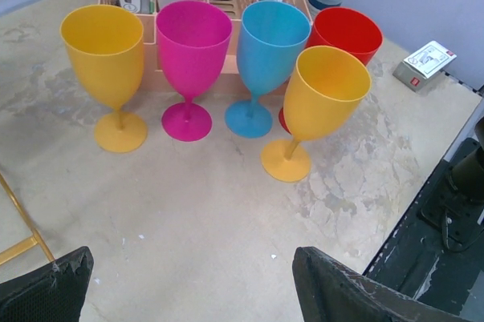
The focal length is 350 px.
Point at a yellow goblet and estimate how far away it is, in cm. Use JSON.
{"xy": [329, 83], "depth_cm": 40.5}
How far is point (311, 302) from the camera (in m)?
0.134
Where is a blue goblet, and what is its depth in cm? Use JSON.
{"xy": [275, 23], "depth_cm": 43.0}
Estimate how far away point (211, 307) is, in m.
0.391
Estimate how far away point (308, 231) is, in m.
0.454
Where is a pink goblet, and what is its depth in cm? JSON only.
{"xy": [192, 24], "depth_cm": 40.8}
